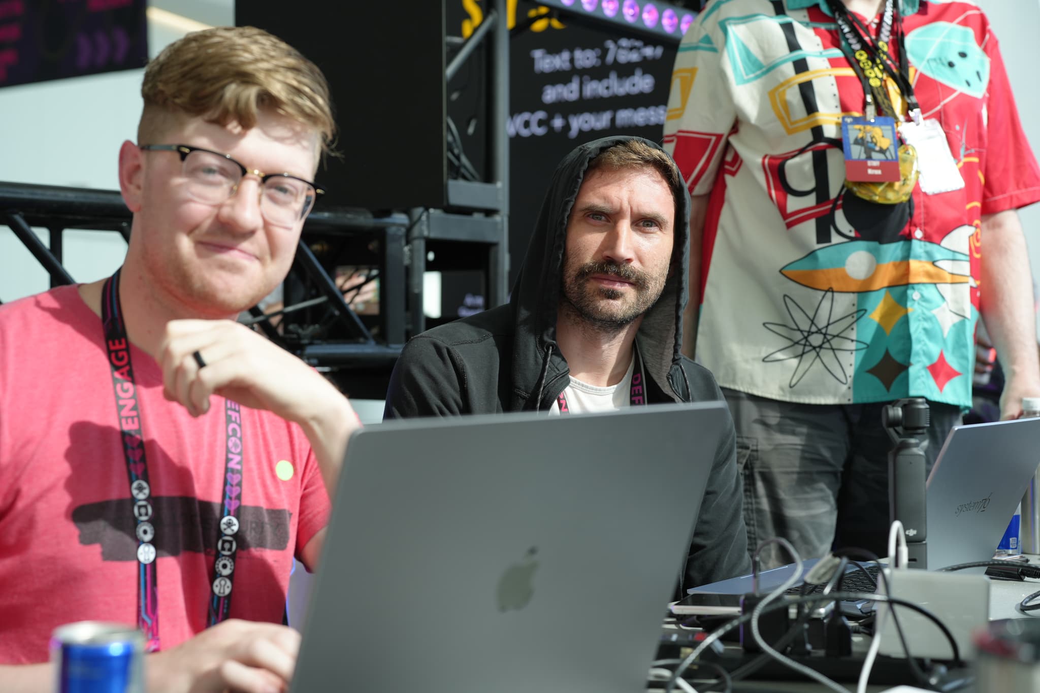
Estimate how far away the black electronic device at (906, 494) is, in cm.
144.4
